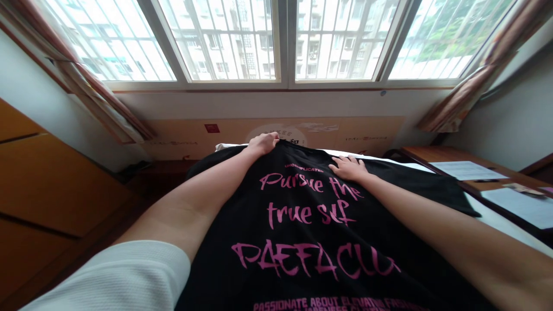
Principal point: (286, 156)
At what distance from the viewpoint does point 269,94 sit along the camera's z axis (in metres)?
1.08

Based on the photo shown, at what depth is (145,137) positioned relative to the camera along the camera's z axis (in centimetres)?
120.2

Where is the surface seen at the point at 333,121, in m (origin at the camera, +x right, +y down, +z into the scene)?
(0.416, -0.405, 1.220)

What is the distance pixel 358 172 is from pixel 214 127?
47.27 inches

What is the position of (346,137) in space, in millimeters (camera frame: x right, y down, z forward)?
(590, -242, 1344)

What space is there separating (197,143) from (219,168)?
1224mm

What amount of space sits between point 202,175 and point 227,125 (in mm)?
1087

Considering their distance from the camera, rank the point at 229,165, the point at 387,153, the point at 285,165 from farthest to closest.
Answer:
the point at 387,153 → the point at 285,165 → the point at 229,165

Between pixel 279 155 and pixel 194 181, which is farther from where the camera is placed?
pixel 279 155

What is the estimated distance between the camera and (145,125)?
1.15 m

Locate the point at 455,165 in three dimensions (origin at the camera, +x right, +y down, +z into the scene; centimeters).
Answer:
(114.1, 8.8, 93.1)

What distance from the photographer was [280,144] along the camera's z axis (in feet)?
1.65

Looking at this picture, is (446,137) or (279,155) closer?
(279,155)

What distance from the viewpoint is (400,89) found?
106.7 centimetres

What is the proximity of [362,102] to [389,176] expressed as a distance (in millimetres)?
1014

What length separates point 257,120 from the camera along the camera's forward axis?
116.2 cm

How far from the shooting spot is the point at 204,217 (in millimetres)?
188

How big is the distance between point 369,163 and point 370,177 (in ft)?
0.50

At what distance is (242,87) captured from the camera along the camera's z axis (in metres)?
1.03

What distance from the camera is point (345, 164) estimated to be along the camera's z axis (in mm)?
440

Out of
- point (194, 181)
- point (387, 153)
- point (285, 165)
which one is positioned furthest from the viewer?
point (387, 153)

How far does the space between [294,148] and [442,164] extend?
115.3 centimetres
